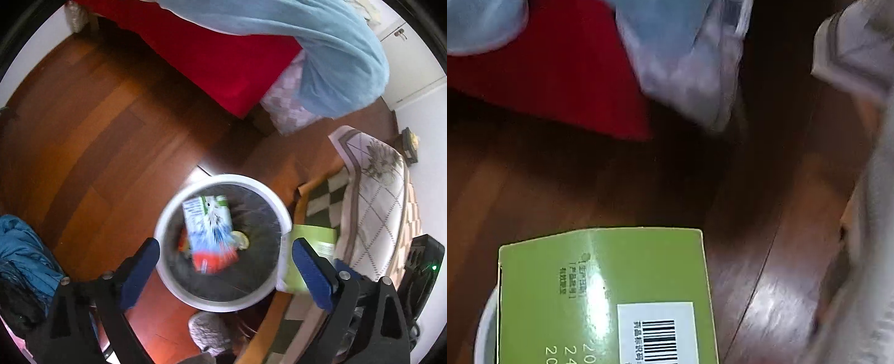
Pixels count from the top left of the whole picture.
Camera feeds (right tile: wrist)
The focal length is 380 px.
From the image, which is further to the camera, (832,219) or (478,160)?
(478,160)

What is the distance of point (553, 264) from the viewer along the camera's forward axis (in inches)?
3.80

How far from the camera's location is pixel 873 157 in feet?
0.914

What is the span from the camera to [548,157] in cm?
83.9

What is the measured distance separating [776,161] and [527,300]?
636 mm

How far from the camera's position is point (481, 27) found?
1.460 ft

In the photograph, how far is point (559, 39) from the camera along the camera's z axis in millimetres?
507

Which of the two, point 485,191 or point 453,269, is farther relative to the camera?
point 485,191

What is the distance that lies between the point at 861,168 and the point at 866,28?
336 millimetres

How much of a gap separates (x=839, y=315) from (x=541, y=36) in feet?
1.666

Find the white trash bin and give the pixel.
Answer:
(487,343)

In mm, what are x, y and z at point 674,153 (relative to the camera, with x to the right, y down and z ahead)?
(8, -55, 745)

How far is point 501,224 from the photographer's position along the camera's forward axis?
781 mm

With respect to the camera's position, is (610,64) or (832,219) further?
(832,219)

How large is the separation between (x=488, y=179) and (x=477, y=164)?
0.085 m

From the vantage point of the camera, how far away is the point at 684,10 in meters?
0.329

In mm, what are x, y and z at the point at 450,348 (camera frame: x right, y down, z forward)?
(-473, 340, 657)

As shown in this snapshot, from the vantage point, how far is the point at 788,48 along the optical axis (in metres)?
0.821
